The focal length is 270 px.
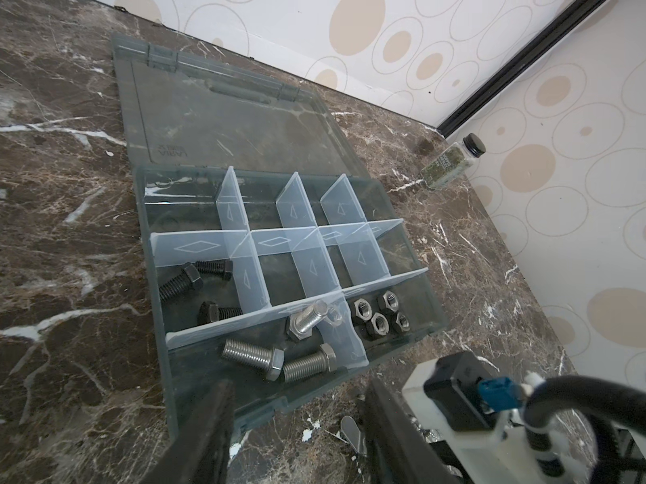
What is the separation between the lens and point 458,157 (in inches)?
20.67

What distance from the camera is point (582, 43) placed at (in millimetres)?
621

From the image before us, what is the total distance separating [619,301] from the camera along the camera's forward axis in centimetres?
58.7

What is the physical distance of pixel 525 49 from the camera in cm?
67.1

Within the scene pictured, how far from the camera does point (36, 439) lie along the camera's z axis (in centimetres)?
14.4

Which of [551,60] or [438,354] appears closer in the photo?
[438,354]

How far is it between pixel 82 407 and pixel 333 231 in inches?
9.40

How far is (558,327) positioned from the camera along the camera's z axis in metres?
0.655

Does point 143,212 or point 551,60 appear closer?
point 143,212

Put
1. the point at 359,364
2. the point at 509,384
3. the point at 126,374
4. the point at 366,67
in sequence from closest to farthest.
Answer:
the point at 509,384
the point at 126,374
the point at 359,364
the point at 366,67

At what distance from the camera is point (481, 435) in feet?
0.533

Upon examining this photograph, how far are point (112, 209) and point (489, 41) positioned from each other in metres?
0.782

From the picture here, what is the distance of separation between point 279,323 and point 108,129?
0.246 m

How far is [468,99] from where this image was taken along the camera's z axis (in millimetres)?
763

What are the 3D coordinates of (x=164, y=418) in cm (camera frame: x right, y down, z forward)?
(-11.3, 11.7, 18.3)

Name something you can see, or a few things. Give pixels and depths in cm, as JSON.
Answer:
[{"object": "grey organizer box", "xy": [161, 319], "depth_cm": 16.6}]

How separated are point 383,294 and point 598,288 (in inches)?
21.71

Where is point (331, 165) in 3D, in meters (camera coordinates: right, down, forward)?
(0.010, -0.110, 0.424)
